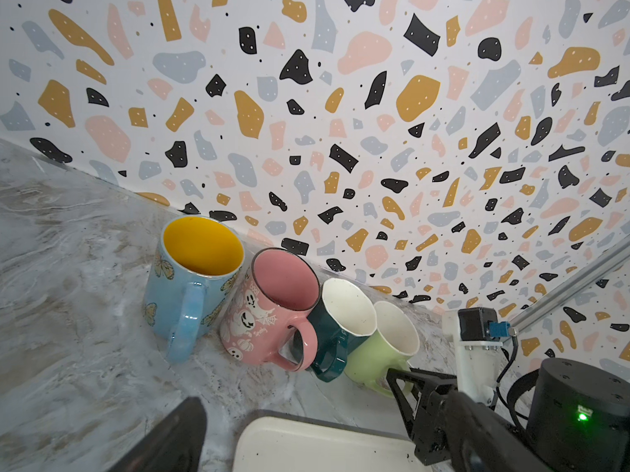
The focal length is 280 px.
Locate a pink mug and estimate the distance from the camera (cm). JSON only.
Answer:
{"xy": [273, 310], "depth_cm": 29.0}

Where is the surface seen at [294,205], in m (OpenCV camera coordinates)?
(-0.038, -0.051, 0.525)

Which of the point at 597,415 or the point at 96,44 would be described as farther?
the point at 96,44

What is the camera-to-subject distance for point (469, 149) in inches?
19.01

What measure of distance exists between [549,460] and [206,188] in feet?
1.707

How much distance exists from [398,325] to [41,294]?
0.432 m

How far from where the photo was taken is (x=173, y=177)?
47.8 centimetres

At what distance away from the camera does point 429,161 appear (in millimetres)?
493

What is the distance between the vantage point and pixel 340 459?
12.54 inches

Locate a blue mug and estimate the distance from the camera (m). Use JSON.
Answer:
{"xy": [191, 284], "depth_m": 0.268}

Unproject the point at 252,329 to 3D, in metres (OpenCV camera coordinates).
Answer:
(-0.069, 0.099, 0.311)

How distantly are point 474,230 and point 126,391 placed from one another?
627 millimetres

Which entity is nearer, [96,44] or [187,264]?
[187,264]

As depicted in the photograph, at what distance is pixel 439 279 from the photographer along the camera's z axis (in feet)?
2.165

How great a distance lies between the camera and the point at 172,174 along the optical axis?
47.7cm

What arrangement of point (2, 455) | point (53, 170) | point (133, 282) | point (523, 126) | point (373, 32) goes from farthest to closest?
1. point (523, 126)
2. point (53, 170)
3. point (373, 32)
4. point (133, 282)
5. point (2, 455)

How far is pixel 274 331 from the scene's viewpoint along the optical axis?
307mm

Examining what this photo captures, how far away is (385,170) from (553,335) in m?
0.635

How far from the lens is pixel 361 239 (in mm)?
580
